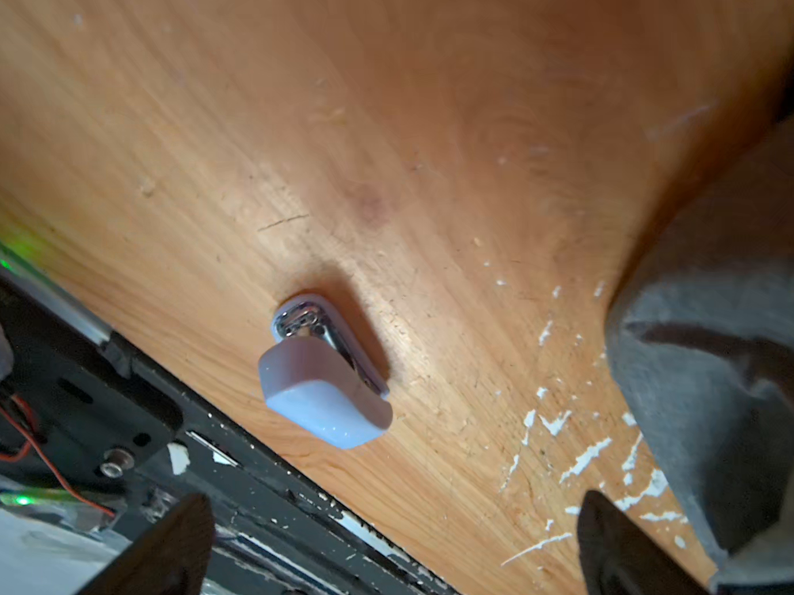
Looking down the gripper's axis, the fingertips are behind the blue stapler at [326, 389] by 4.3 centimetres.
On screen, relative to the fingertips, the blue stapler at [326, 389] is higher.
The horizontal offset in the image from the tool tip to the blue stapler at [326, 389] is 2.0 centimetres left.
